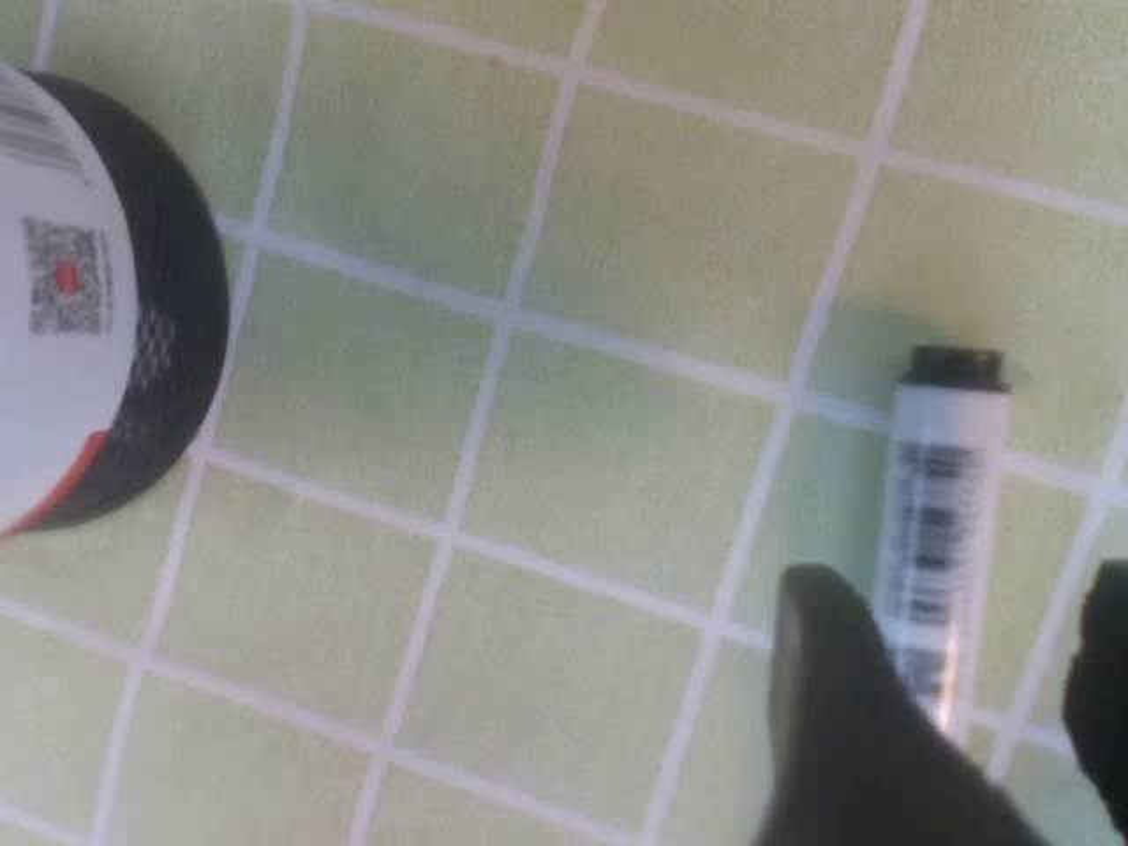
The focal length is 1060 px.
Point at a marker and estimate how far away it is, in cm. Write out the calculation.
Location: (943, 531)
Opposite edges: (880, 536), (993, 549)
Size in pixels = √((993 - 880)² + (549 - 536)²) = 114 px
Actual size ≈ 1.8 cm
Distance = focal length · actual size / size in pixels = 1060 · 1.8 / 114 = 16.7 cm
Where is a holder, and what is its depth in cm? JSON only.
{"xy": [89, 300], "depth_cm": 14.9}
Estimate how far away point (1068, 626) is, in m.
0.12
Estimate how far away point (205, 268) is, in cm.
17.8
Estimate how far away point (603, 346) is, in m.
0.18
